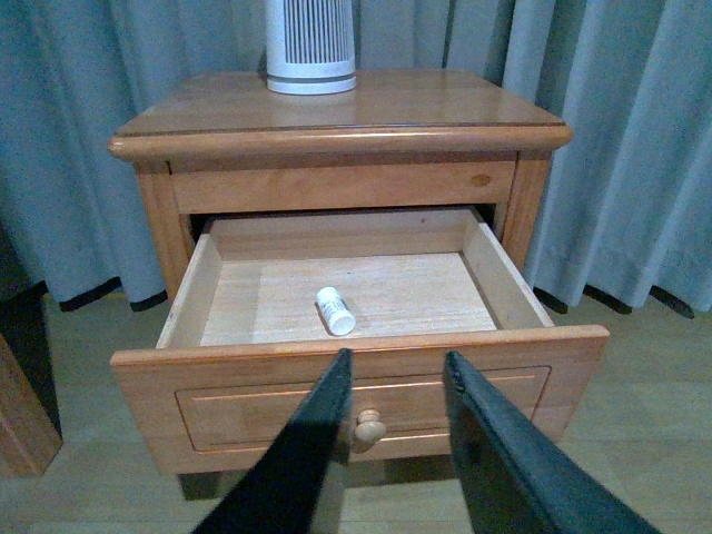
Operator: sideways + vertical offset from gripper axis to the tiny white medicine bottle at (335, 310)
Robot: It's 3.0 cm left and 19.8 cm down in the gripper's frame.
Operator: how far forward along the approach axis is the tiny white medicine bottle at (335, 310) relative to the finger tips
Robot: Close to 30.7 cm.
